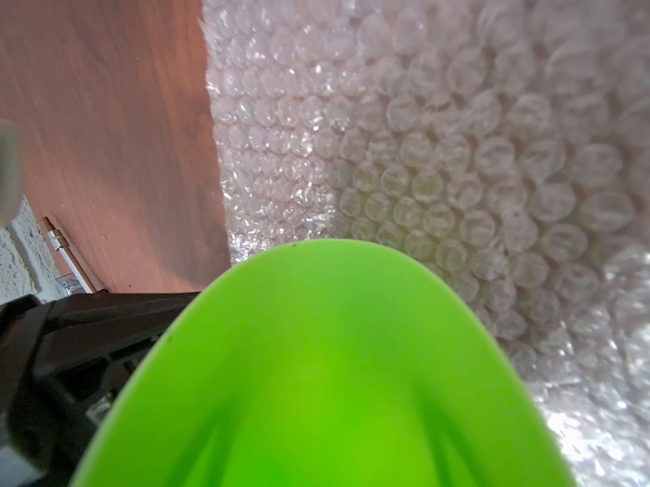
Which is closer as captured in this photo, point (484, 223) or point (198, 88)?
point (484, 223)

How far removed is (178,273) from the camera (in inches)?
7.03

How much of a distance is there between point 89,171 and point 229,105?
15.2cm

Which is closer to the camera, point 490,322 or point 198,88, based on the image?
point 490,322

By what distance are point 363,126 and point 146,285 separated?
20.8 cm

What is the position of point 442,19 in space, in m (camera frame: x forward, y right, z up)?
(0.064, 0.028, 0.050)

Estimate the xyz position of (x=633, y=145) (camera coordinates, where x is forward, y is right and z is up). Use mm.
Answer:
(55, 65, 19)

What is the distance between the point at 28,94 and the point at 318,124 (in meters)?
0.24

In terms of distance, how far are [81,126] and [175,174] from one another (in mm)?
92

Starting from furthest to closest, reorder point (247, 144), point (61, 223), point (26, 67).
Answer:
point (61, 223)
point (26, 67)
point (247, 144)

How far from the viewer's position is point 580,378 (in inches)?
3.00

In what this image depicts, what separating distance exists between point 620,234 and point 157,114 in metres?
0.17

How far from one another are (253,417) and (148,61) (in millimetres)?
141

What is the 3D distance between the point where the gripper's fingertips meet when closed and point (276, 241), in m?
0.06

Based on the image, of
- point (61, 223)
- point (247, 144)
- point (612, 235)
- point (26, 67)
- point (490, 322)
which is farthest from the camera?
point (61, 223)

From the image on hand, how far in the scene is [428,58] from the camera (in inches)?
2.67

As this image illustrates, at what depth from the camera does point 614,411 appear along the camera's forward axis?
74 mm

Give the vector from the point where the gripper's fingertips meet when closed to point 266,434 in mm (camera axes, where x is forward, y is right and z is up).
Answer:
(-19, -20, 0)

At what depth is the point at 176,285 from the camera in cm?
18.6

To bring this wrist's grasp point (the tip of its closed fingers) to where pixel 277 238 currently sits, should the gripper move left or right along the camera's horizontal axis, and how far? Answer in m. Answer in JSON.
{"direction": "left", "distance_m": 0.024}

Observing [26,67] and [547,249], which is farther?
[26,67]

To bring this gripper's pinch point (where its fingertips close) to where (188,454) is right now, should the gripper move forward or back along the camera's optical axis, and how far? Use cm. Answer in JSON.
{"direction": "back", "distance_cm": 3.4}

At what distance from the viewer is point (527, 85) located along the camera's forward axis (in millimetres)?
60

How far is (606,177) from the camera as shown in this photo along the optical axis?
0.06 m

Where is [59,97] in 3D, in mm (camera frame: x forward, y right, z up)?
(177, -169, 87)

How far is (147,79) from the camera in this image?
0.13 m

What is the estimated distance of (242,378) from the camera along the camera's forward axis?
2.82 inches
